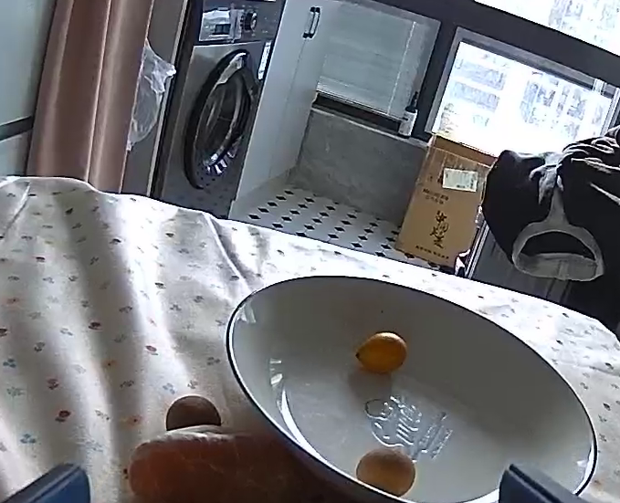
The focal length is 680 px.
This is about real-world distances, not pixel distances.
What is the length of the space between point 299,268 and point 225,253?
0.057 meters

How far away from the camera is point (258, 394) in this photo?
1.026 ft

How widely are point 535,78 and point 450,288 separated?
243.9 centimetres

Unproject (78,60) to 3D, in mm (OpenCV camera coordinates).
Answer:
(-427, -363, 1185)

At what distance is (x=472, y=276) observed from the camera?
4.535 feet

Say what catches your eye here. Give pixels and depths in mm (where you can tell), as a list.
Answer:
- brown longan (385, 470)
- white plate (488, 386): 402 mm

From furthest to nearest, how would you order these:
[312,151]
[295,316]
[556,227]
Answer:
[312,151] → [556,227] → [295,316]

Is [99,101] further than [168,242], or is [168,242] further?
[99,101]

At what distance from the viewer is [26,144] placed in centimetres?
118.9

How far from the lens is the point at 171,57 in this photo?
63.74 inches

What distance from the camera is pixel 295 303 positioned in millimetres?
397

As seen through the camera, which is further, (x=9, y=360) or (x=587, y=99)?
(x=587, y=99)

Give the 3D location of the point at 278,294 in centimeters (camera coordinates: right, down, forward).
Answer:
(-1.8, 2.5, 39.1)

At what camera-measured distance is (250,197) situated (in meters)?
2.554

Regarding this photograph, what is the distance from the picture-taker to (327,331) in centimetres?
40.3

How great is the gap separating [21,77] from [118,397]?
973mm

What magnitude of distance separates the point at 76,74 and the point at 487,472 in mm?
1101

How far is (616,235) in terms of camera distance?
1168 millimetres
